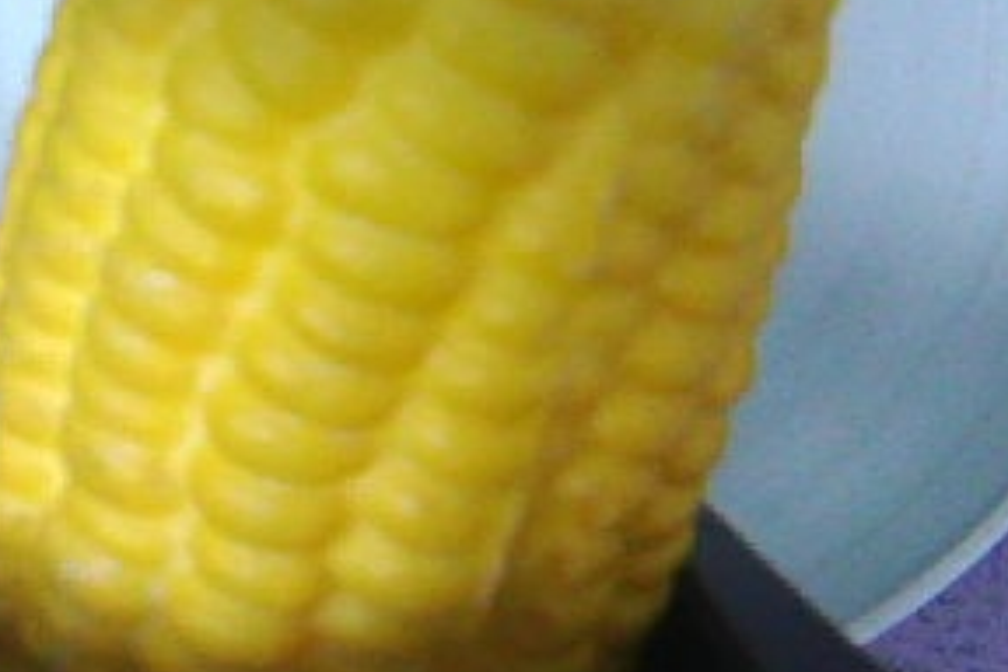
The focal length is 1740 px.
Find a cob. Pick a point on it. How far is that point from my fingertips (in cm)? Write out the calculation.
Where the fingertips would meet: at (294, 608), depth ≈ 12.0 cm
Cob: at (397, 222), depth ≈ 8.6 cm
Forward = object depth - fingertip depth = 8.6 - 12.0 = -3.4 cm
Right of the fingertips ≈ 0.5 cm
Down from the fingertips ≈ -2.8 cm
Straight-line distance = √(forward² + right² + down²) = √((-3.4)² + 0.5² + (-2.8)²) = 4.4 cm
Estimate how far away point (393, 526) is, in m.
0.09
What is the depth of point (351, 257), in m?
0.09
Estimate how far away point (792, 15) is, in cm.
8.8
